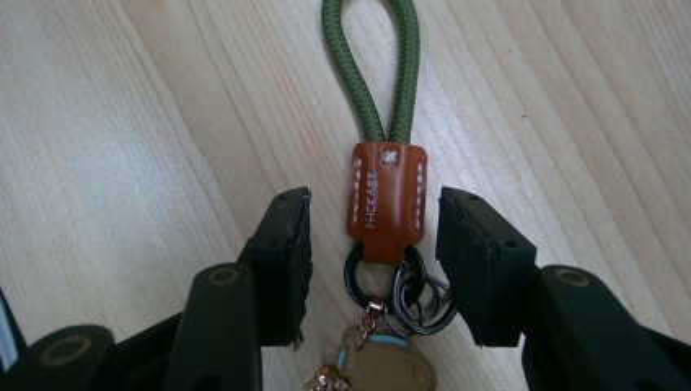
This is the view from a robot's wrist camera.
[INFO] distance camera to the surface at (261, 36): 129 mm
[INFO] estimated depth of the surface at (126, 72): 130 mm
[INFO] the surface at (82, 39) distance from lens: 131 mm
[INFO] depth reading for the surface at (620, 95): 125 mm
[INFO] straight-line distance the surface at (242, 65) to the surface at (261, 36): 13 mm
